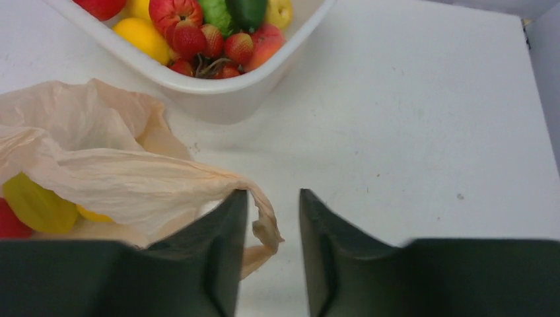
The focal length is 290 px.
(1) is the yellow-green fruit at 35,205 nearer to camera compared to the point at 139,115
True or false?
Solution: true
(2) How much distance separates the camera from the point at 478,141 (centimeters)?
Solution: The point at 478,141 sits about 46.5 cm away.
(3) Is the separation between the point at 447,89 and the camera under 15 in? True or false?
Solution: false
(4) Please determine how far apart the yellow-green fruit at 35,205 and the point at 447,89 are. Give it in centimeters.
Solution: About 61.3 cm apart.
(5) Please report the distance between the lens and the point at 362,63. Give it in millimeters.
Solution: Close to 485 mm.
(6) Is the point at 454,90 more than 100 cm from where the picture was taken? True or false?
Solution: false
